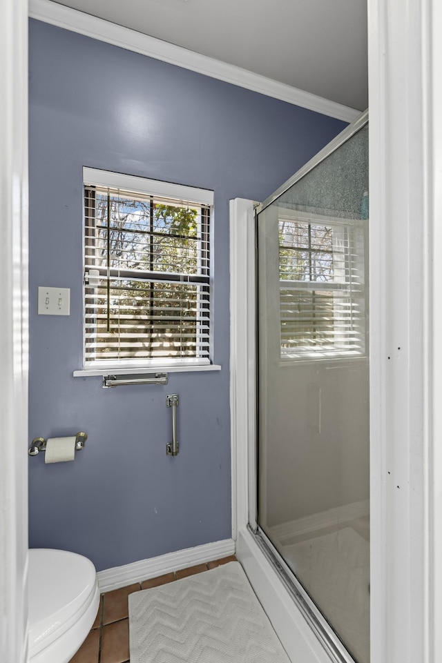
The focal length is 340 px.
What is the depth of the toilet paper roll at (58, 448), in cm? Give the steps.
Opposite edges: (44, 450), (75, 450)
True size: about 12.1 cm
Size in the image = 75 - 44 = 31 px
Distance = focal length * true size / size in the image = 340 * 12.1 / 31 = 132.7 cm
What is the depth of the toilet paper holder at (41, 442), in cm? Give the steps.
Opposite edges: (29, 447), (86, 440)
True size: about 23.8 cm
Size in the image = sqrt((86 - 29)^2 + (447 - 440)^2) = 57 px
Distance = focal length * true size / size in the image = 340 * 23.8 / 57 = 142.0 cm
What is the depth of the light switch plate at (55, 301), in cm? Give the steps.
Opposite edges: (37, 300), (70, 300)
True size: about 13.7 cm
Size in the image = 70 - 37 = 33 px
Distance = focal length * true size / size in the image = 340 * 13.7 / 33 = 141.2 cm
